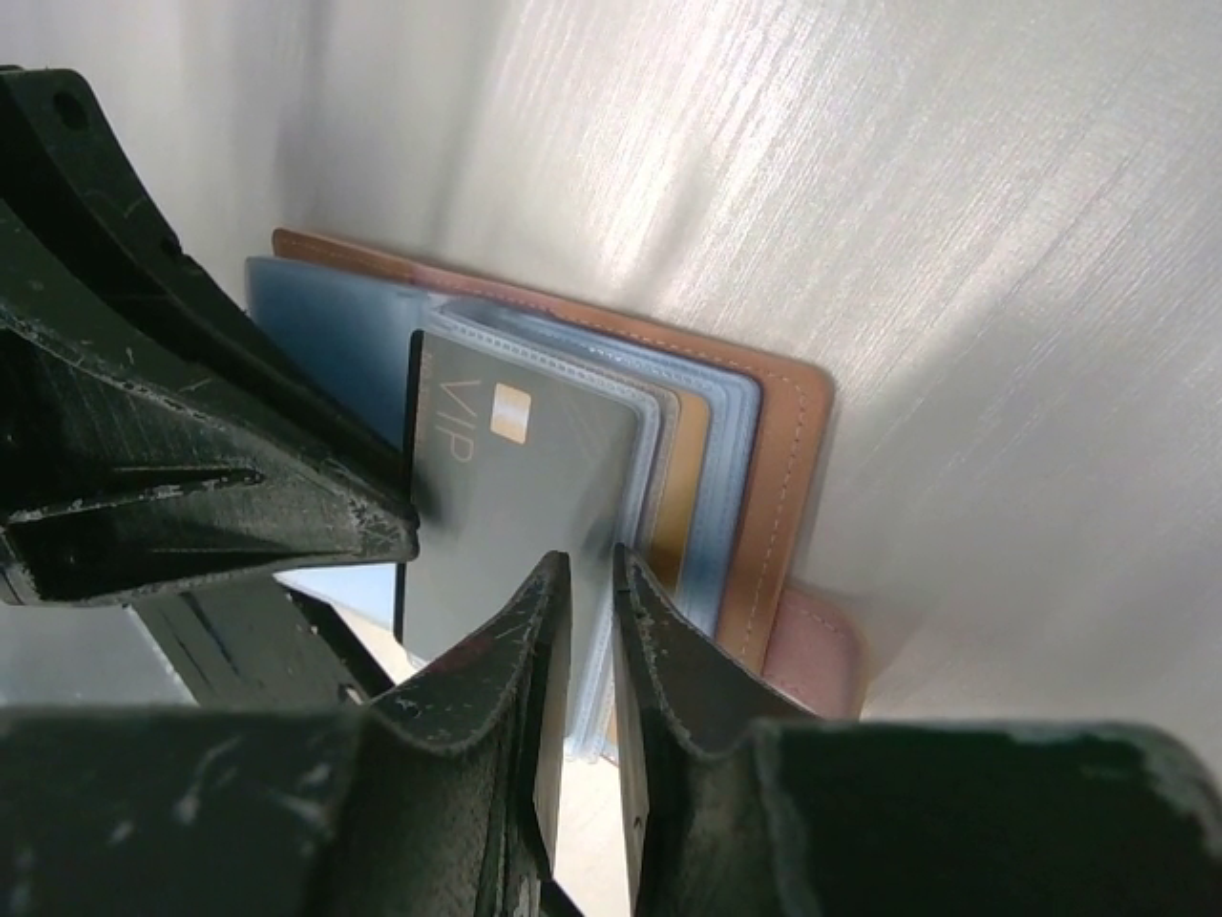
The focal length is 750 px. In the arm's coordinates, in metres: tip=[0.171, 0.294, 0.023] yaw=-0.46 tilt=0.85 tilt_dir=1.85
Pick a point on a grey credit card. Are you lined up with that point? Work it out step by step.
Grey credit card: at (524, 449)
Where the gripper would land if lowered vertically: (599, 562)
Error right in the image ≈ -0.017 m
Error up in the image ≈ 0.022 m
Image right, in the arm's axes = (cos(yaw), sin(yaw)) = (cos(-0.46), sin(-0.46)) = (0.896, -0.444)
Image up, in the arm's axes = (-sin(yaw), cos(yaw)) = (0.444, 0.896)
Move = error right × image right + error up × image up = -0.017 × (0.896, -0.444) + 0.022 × (0.444, 0.896) = (-0.005, 0.027) m
New position = tip + move = (0.171, 0.294) + (-0.005, 0.027) = (0.166, 0.321) m
Length of the move = √((-0.005)² + 0.027²) = 0.027 m
Lined up (within 0.02 m)? 0.027 ≥ 0.02, so no
